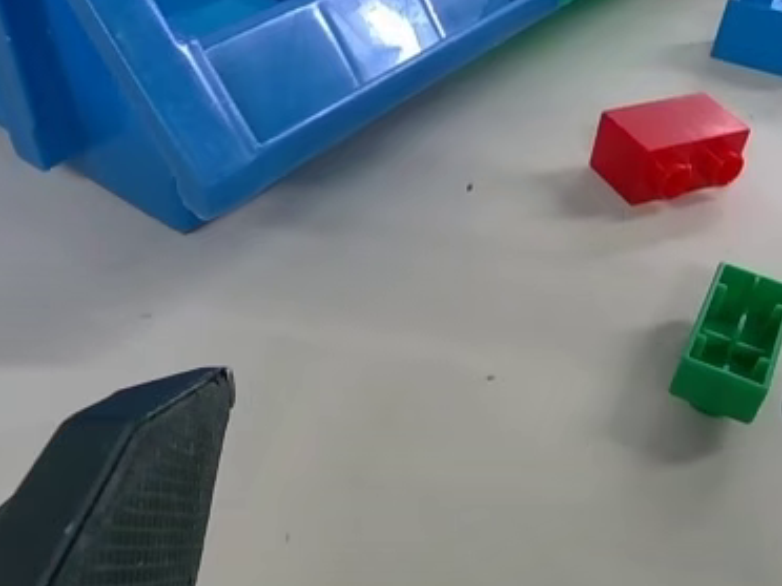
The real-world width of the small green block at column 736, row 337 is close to 17 millimeters.
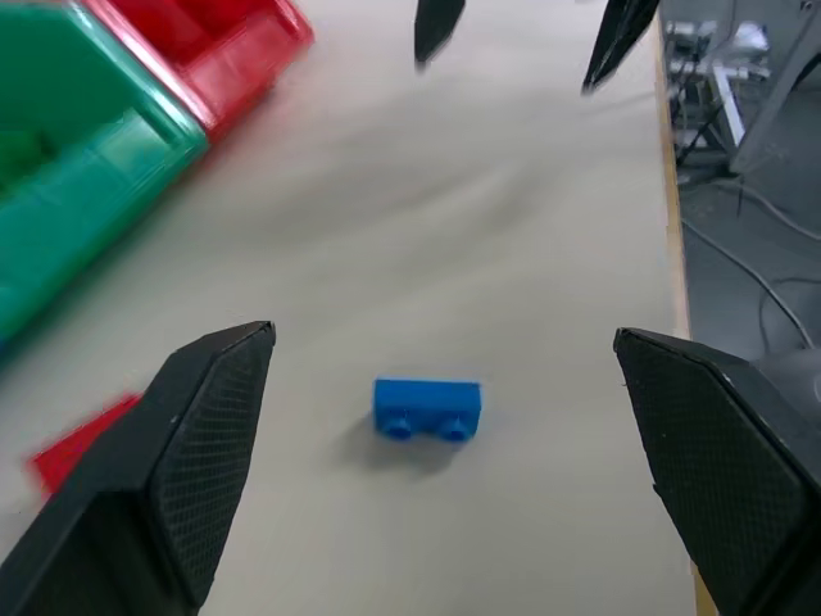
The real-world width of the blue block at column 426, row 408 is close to 17 millimeters.
